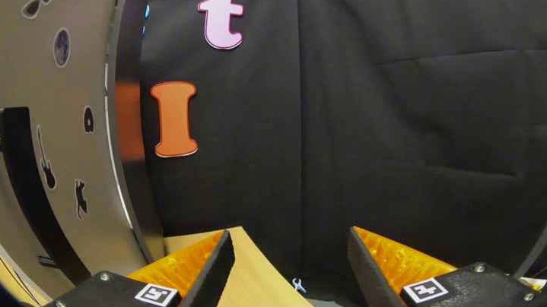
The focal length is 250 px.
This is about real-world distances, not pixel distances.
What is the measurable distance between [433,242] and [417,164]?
30.0 cm

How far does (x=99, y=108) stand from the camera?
316 mm

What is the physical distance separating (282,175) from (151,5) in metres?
0.97

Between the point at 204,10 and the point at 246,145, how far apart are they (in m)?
0.66

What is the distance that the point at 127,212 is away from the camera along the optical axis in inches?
15.53

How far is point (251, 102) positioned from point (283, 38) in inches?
14.14

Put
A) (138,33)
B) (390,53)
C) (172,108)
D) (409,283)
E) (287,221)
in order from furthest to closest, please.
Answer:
(287,221)
(172,108)
(390,53)
(138,33)
(409,283)

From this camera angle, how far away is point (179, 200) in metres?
0.94

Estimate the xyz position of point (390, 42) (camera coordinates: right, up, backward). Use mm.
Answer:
(375, 392, -636)

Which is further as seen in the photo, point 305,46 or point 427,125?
point 305,46

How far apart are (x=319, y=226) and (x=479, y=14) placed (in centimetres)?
112.6

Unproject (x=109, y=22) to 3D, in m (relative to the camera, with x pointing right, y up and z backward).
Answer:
(-0.287, 0.238, -0.287)

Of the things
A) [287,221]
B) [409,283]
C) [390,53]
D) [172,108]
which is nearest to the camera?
[409,283]

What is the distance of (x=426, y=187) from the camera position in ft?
2.03

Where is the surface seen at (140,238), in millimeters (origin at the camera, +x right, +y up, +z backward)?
(-268, -205, -415)

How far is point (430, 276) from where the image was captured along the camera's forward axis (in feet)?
0.26

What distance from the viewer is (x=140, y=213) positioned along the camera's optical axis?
455 mm

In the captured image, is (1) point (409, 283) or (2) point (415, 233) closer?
(1) point (409, 283)

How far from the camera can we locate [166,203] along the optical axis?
0.92 m

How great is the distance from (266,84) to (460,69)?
73.4cm

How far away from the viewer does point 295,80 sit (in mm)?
1013

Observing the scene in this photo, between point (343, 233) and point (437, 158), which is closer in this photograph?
point (437, 158)

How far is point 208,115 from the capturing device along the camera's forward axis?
0.92 metres
